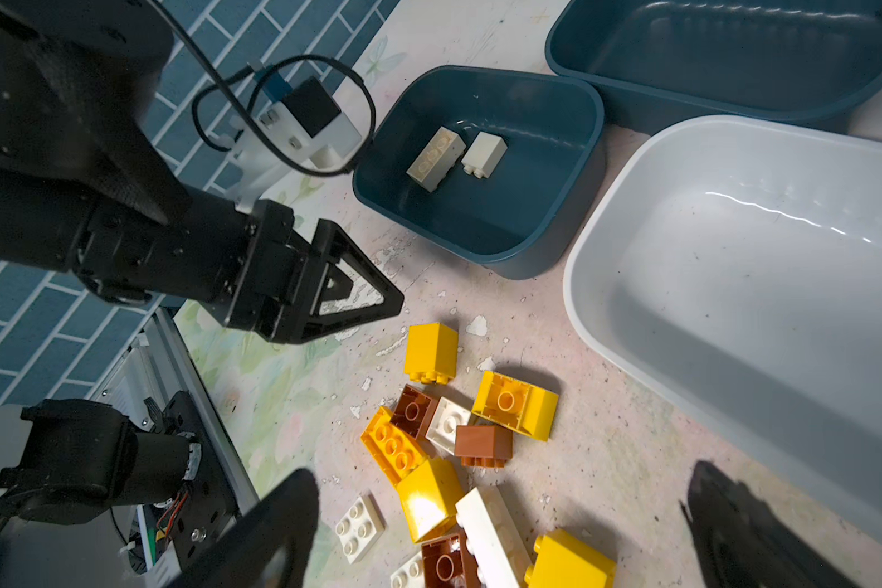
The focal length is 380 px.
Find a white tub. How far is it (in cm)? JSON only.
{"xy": [763, 277], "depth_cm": 24.9}
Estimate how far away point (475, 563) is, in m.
0.241
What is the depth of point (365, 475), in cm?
32.7
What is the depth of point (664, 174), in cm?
27.2
